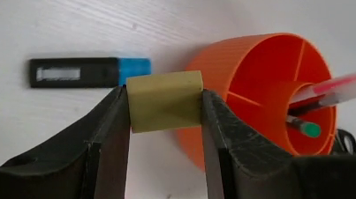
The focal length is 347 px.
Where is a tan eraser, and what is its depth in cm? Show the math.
Pixel: (163, 99)
Endpoints: (163, 74), (168, 129)
Size in pixels = √((168 − 163)² + (129 − 74)²) = 55 px
Physical size ≈ 2.4 cm
Depth = focal length × physical size / size in pixels = 347 × 2.4 / 55 = 15.1 cm
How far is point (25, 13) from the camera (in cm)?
27.6
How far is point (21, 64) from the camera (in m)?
0.274
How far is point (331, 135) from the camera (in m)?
0.295
